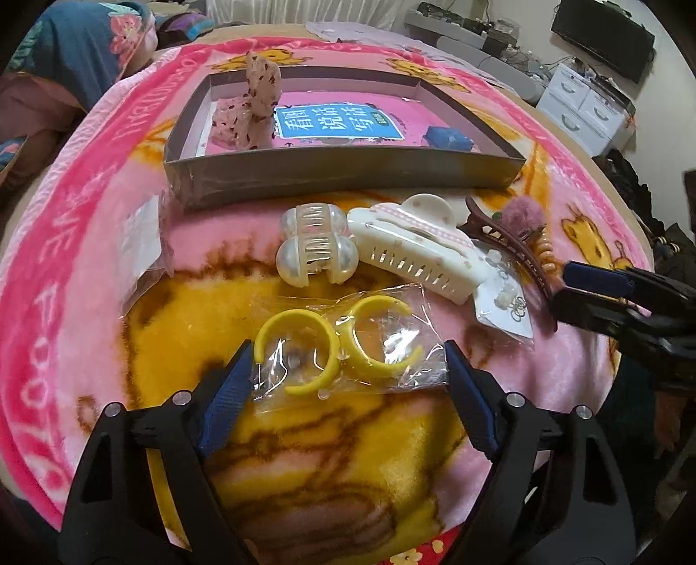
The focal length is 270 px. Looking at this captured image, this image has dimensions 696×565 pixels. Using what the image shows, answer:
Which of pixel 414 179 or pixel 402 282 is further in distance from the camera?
pixel 414 179

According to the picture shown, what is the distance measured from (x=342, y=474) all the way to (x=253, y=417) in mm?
45

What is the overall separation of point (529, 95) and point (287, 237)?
6.487 feet

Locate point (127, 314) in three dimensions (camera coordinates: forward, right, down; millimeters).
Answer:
(105, -116, 20)

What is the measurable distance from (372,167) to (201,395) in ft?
0.528

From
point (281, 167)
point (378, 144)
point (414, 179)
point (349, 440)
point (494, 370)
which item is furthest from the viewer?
point (378, 144)

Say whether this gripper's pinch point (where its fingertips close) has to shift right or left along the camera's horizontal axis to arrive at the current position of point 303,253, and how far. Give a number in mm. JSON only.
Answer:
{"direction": "left", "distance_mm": 19}

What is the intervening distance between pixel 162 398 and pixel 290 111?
0.921 ft

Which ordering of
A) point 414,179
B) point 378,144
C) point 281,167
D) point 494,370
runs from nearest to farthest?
1. point 494,370
2. point 281,167
3. point 414,179
4. point 378,144

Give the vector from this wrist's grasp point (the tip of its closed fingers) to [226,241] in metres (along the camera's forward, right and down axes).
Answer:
(0.010, -0.068, -0.055)

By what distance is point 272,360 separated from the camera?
105 mm

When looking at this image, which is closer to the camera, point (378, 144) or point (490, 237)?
point (490, 237)

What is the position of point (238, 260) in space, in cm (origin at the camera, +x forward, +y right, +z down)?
(13.4, -5.8, -0.8)

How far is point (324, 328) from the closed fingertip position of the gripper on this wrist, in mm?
30

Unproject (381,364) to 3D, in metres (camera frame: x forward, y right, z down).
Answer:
(0.100, 0.013, 0.034)

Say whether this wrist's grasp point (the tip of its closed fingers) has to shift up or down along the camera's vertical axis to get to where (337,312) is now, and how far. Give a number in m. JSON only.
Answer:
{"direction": "up", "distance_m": 0.019}

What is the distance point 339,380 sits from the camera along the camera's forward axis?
104 mm

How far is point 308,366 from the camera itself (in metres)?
0.105

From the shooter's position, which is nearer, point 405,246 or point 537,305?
point 405,246

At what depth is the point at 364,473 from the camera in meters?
0.092

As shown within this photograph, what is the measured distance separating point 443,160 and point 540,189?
7.51 inches

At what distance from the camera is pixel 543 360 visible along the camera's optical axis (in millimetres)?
130

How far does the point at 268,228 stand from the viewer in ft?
0.494

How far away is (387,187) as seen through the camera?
18.8cm

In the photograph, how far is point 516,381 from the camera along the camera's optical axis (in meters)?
0.121

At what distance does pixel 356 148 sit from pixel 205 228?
104mm

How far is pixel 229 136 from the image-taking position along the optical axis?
0.191 meters
